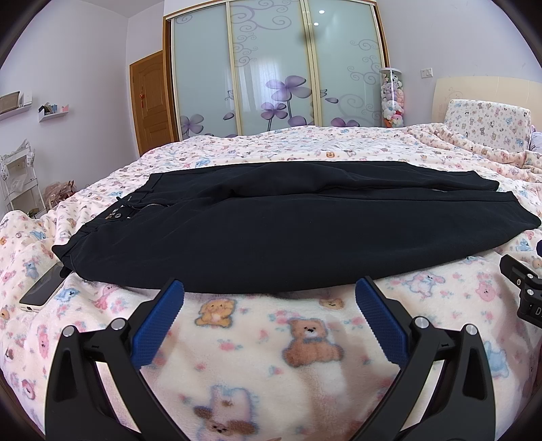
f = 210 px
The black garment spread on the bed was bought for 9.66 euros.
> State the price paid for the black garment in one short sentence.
The black garment cost 9.66 euros.
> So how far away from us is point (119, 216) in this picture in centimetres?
34.4
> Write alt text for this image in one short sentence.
A black garment lies spread across a bed with a teddy bear print cover, with black gripper fingers in the foreground.
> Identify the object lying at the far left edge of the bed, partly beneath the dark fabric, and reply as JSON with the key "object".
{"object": "phone"}
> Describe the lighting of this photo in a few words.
Bright, soft indoor light
